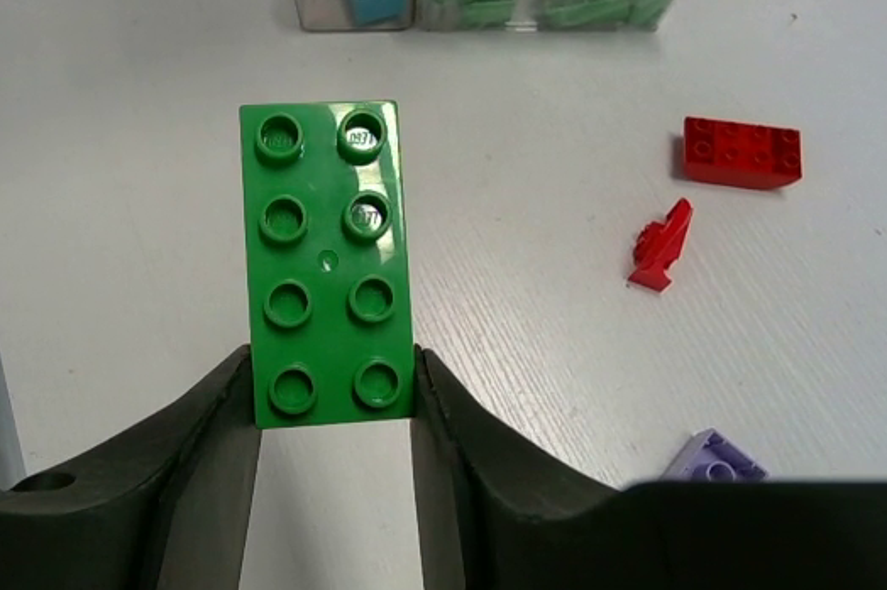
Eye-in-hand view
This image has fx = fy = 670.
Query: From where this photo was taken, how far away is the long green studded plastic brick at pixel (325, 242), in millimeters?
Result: roughly 130 millimeters
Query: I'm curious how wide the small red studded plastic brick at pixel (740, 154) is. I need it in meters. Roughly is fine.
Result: roughly 0.04 meters
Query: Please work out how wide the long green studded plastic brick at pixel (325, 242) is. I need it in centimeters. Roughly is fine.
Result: roughly 3 centimeters
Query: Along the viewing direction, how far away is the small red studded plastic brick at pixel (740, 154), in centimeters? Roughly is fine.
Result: roughly 37 centimeters
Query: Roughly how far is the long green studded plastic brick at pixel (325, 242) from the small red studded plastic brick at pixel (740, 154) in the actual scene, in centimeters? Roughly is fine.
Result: roughly 33 centimeters
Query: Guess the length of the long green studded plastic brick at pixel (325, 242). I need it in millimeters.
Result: roughly 63 millimeters
